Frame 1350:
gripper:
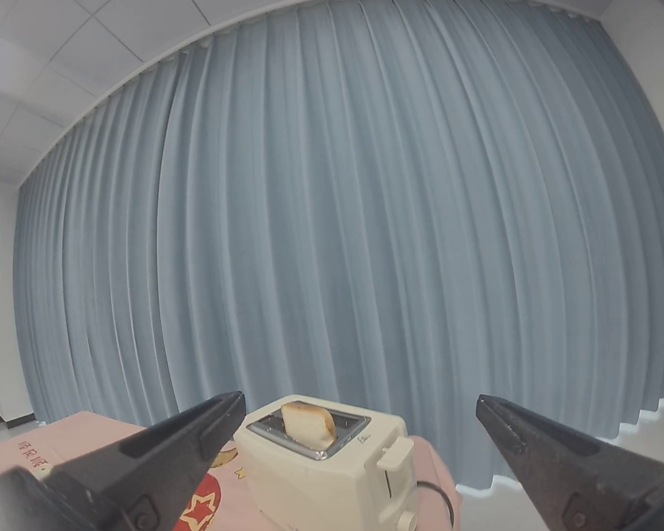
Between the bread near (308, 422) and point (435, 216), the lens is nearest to the bread near (308, 422).
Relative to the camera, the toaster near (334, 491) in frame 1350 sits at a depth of 18.1 centimeters.
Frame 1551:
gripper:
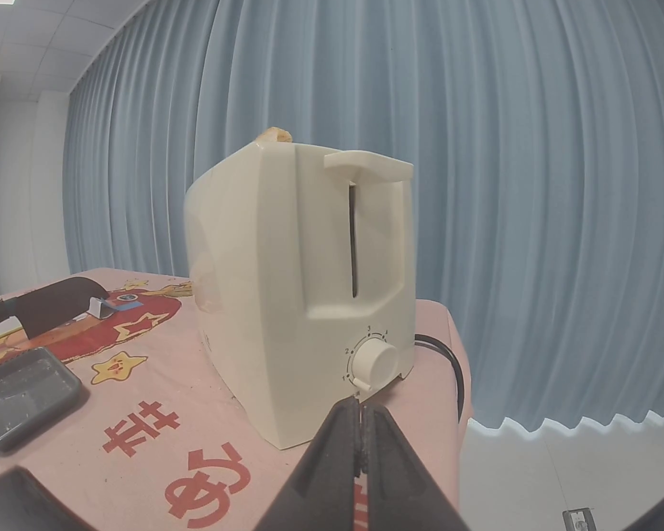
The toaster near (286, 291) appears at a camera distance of 11.1 centimeters.
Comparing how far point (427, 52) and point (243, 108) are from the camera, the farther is point (243, 108).
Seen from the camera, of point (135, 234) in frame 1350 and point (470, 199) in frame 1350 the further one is point (135, 234) in frame 1350.
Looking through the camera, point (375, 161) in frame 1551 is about 10.5 centimeters away.
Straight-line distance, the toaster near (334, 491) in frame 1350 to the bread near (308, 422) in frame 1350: 8.4 centimeters.
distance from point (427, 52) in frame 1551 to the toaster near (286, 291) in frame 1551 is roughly 96.0 centimeters
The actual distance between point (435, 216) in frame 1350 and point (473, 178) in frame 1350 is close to 24.7 centimeters.
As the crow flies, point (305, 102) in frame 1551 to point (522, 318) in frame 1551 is 111.6 centimeters.
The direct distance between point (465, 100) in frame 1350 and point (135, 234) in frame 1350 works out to 179.5 centimeters.
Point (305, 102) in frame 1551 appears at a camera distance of 82.5 centimeters.
